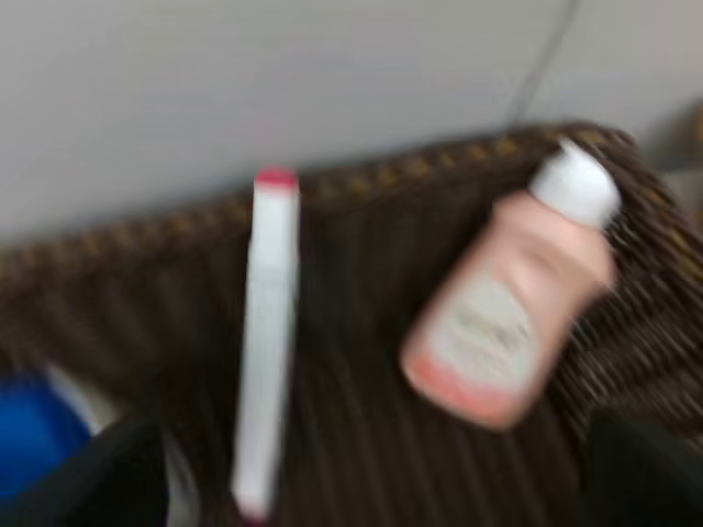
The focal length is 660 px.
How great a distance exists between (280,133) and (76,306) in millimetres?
110

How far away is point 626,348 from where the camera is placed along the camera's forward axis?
0.276 m

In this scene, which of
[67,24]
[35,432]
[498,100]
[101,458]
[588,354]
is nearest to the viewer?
[101,458]

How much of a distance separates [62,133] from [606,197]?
0.600 ft

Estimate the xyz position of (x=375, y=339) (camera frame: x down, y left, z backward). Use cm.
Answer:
(3.4, -0.8, -30.8)

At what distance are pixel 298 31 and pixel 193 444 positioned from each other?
18.2 centimetres

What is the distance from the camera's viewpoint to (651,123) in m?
0.296

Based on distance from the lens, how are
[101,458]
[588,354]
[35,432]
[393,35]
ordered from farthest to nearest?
[588,354] > [393,35] > [35,432] > [101,458]

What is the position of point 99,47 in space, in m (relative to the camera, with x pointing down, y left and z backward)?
(-0.057, 0.067, -0.175)

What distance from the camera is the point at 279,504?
0.917 ft

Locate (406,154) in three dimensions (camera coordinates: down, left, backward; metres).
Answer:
(-0.044, -0.019, -0.257)

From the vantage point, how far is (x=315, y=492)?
0.926 feet

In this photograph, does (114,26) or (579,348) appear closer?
(114,26)

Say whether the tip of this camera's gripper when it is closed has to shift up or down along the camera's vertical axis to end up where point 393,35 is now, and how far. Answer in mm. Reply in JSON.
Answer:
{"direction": "up", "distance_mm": 99}

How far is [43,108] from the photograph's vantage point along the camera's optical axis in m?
0.190

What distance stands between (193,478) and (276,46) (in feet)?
0.605

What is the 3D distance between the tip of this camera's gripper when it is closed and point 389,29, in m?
0.123

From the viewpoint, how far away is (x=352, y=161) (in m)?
0.257

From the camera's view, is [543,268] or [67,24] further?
[543,268]

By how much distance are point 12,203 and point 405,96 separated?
0.138m

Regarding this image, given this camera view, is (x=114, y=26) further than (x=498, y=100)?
No

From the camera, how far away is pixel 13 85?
180mm

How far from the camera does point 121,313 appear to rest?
10.80 inches

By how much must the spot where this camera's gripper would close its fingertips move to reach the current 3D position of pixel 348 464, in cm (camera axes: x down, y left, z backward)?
(5.5, 0.7, -16.3)

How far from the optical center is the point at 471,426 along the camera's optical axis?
0.975 ft

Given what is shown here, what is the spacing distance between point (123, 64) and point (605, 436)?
0.497ft

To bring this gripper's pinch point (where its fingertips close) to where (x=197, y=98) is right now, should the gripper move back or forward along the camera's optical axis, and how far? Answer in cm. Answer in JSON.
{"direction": "forward", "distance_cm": 7.8}
